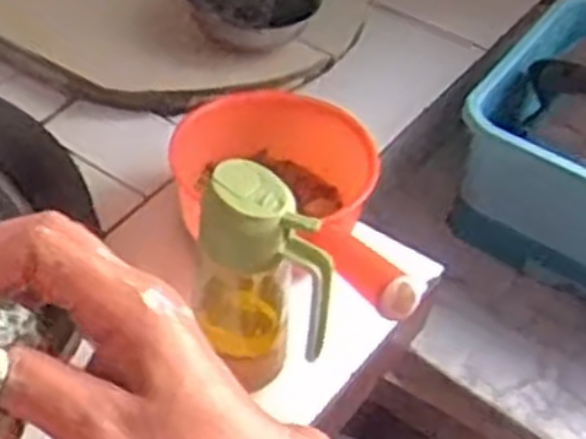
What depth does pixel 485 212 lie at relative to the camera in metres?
1.050

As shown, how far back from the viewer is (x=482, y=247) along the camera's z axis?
3.560ft

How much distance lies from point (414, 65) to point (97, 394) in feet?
2.913

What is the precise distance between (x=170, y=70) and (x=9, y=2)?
0.802 feet

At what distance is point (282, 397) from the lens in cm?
76.9

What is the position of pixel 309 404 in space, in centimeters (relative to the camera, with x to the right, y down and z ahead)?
(1.3, 14.4, 77.1)

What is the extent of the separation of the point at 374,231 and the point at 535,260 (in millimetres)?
227

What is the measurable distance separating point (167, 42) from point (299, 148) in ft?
0.734

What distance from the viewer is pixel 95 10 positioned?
1.127 m

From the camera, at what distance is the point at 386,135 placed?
1121 mm

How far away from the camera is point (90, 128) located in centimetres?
100.2

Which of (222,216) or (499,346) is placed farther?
(499,346)

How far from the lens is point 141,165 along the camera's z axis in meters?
0.957

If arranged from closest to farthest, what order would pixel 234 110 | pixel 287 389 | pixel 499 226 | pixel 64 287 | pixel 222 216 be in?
pixel 64 287
pixel 222 216
pixel 287 389
pixel 234 110
pixel 499 226

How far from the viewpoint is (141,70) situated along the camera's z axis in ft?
3.440

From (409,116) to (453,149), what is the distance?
0.209 ft

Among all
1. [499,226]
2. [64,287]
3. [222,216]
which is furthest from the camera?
[499,226]

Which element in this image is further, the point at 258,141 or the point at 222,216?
the point at 258,141

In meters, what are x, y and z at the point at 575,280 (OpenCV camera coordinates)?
(0.286, 0.063, 1.040)

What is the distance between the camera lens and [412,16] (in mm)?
1307

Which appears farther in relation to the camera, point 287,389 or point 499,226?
point 499,226

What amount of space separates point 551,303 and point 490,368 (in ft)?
0.347

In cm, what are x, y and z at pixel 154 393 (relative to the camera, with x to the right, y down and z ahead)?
(-4.7, 5.9, 33.2)
